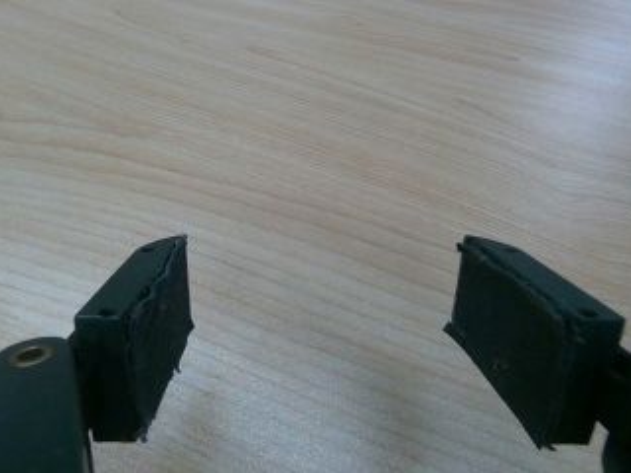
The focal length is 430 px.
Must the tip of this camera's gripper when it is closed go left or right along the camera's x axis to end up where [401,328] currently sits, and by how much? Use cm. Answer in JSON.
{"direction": "right", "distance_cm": 2.6}

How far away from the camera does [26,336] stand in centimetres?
12.0

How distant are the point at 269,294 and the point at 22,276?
8.1 cm

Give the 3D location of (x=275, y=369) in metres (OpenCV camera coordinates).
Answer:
(-0.012, 0.039, 0.123)

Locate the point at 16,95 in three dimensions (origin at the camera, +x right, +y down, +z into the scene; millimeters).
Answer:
(-141, -67, 192)

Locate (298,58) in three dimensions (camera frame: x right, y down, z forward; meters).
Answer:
(-0.009, -0.097, 0.232)

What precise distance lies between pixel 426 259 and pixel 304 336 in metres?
0.053

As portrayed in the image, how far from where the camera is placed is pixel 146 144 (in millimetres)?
178

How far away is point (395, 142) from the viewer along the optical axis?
0.636ft

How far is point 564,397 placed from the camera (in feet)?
0.236

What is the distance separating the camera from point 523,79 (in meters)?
0.237

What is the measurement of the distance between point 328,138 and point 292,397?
0.114 metres

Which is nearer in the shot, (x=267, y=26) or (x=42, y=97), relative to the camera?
(x=42, y=97)

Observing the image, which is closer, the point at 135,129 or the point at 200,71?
the point at 135,129

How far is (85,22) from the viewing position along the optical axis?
0.239 m

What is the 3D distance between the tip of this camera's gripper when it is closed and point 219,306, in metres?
0.041

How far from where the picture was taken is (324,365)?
0.126 m

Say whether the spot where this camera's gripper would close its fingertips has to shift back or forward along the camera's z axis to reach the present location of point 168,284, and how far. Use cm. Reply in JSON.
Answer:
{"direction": "back", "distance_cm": 3.3}

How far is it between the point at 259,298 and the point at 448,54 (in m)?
0.190

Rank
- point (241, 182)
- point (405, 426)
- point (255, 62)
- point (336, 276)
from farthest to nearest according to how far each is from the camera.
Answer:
point (255, 62) → point (241, 182) → point (336, 276) → point (405, 426)

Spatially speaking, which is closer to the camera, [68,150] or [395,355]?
[395,355]

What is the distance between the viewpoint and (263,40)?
9.49 inches

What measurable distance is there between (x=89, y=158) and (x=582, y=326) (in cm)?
17.4

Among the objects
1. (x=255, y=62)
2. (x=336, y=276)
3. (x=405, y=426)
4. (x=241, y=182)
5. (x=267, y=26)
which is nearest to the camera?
(x=405, y=426)

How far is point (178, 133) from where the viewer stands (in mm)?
185

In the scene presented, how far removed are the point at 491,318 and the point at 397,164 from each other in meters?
0.106

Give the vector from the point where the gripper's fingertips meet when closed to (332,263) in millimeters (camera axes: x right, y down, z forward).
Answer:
(5, 3, 36)
